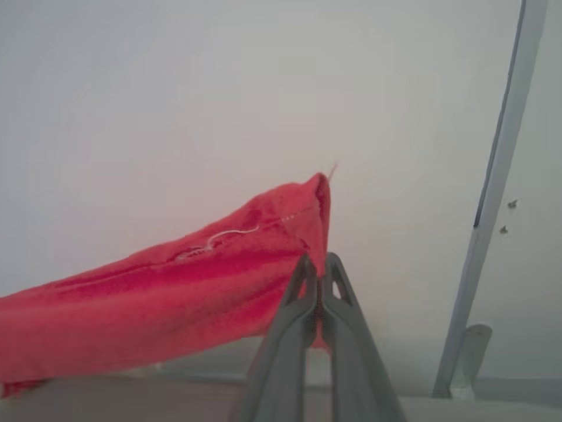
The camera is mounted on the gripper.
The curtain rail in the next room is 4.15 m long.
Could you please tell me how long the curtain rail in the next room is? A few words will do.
4.15 m long
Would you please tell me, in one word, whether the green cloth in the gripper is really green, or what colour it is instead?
Red
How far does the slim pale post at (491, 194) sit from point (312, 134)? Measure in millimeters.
211 millimetres
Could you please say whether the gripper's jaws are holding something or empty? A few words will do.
Holding something
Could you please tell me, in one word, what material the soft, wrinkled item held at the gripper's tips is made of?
Fabric
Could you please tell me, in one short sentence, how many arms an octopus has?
An octopus has eight arms.
